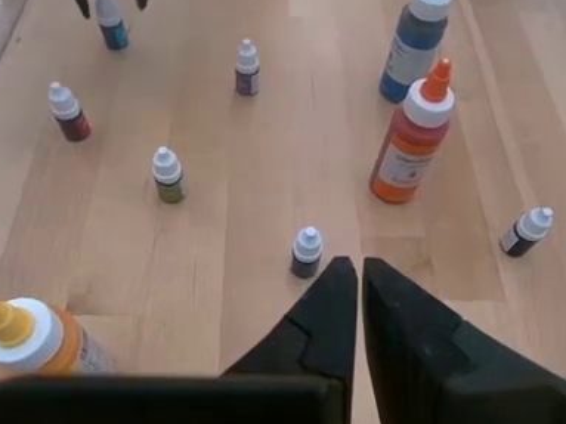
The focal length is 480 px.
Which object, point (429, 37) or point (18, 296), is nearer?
point (18, 296)

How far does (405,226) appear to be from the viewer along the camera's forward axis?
1.114 feet

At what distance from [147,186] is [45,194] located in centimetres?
6.9

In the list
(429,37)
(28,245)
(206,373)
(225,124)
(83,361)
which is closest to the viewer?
(83,361)

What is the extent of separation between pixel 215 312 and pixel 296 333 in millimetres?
237

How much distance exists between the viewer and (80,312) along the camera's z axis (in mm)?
297

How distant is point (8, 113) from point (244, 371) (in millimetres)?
387

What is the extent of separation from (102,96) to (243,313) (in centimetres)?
21.4

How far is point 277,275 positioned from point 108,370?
113 millimetres

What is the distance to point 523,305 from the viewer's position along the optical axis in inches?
12.28

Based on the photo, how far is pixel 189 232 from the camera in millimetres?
330

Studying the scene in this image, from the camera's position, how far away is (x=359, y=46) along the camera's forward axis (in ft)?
1.436

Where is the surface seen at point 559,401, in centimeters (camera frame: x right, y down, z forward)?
(2.1, 1.5, 3.6)

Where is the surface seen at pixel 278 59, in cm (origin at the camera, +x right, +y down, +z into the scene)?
(-0.3, -13.4, 42.2)

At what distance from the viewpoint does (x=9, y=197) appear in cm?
33.7

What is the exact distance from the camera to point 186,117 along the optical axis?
1.256 feet

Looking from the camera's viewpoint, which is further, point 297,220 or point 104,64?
point 104,64

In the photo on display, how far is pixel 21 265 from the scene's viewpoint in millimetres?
311

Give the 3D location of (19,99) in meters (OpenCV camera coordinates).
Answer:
(-0.205, -0.088, 0.384)

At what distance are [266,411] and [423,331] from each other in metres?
0.043

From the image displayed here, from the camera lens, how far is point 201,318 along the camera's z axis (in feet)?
0.979

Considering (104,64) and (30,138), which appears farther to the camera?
(104,64)

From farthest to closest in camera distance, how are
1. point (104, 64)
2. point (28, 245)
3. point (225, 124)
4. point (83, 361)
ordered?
point (104, 64) > point (225, 124) > point (28, 245) > point (83, 361)
